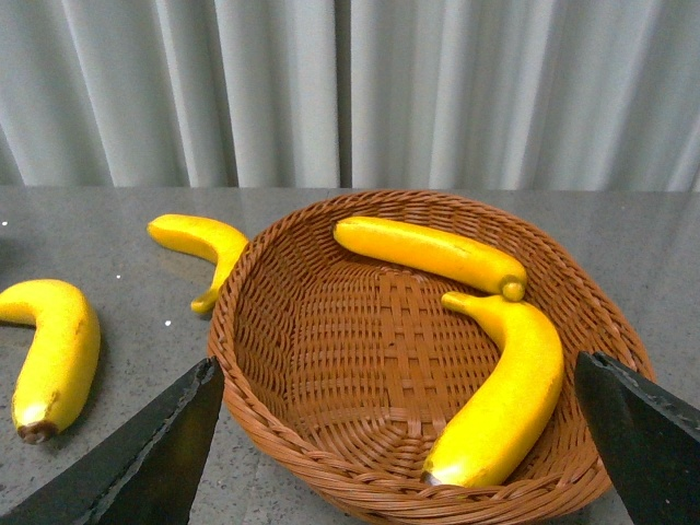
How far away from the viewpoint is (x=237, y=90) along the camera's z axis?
23.58 inches

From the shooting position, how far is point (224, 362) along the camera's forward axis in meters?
0.231

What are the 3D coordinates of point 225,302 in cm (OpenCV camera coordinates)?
(-8.1, 2.3, 28.5)

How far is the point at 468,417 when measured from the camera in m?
0.232

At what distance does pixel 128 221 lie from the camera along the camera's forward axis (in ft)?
1.818

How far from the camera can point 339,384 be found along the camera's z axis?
0.295 meters

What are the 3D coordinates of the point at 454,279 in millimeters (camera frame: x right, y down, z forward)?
(92, 10, 386)

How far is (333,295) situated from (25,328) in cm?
26.3

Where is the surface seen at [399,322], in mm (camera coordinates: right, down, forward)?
(40, 44, 354)

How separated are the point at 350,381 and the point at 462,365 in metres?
0.081

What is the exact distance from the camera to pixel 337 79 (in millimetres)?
605

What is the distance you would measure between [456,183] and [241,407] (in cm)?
55.3

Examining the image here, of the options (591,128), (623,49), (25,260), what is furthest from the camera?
(591,128)

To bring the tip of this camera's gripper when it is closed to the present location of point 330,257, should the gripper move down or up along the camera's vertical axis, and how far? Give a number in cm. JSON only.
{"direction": "up", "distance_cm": 3.2}

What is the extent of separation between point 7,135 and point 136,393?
0.566 m

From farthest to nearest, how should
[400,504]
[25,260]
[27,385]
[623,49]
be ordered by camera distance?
[623,49], [25,260], [27,385], [400,504]

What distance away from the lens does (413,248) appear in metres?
0.394

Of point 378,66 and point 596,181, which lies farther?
point 596,181

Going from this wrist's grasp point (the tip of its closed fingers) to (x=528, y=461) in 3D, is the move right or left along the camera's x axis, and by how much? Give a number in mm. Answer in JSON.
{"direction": "right", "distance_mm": 90}

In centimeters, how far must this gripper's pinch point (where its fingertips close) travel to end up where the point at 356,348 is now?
23.0

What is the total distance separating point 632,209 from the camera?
0.589 meters

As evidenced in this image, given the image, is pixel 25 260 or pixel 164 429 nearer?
pixel 164 429

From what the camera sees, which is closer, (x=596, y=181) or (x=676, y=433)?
(x=676, y=433)

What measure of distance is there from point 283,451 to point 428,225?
11.84 inches

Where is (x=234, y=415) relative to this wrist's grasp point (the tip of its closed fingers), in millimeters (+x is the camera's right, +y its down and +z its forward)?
(-62, 46, 102)

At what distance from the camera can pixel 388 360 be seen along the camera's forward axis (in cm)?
31.5

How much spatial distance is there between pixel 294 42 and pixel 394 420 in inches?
20.26
